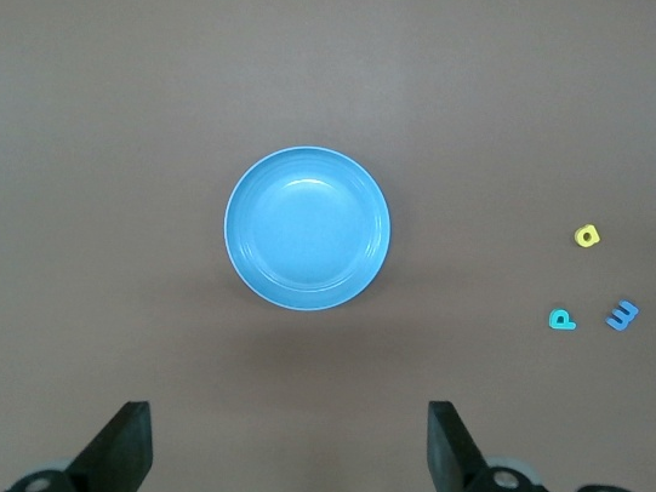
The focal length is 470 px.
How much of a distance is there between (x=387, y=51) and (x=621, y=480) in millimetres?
641

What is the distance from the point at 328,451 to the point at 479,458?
560 mm

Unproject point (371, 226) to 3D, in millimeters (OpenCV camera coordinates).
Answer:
(53, -24, 570)

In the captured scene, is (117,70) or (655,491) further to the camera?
(655,491)

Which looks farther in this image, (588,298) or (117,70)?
(588,298)

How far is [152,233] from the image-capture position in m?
0.58

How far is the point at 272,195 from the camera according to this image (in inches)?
22.41

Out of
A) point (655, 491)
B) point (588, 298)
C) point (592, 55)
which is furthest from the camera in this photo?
point (655, 491)

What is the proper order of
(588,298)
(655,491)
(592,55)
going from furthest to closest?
1. (655,491)
2. (588,298)
3. (592,55)

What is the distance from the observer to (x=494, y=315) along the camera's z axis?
1.976 feet

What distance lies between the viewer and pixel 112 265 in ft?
1.94

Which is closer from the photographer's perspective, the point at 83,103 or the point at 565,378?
the point at 83,103

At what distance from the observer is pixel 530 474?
637mm

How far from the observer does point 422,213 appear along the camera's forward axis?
22.87 inches

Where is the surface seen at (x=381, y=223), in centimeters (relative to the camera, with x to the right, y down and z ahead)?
(6.3, -2.7, 56.2)

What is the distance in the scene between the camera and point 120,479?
12.8 centimetres

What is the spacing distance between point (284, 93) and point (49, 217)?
0.33 metres

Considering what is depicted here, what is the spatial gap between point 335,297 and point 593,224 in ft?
1.09

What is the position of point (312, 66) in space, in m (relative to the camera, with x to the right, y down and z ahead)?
(-0.019, -0.214, 0.551)

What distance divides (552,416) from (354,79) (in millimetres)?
504

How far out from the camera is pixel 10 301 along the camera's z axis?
59.7 centimetres

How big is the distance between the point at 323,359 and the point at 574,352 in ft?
1.06

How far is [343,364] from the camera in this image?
24.08 inches
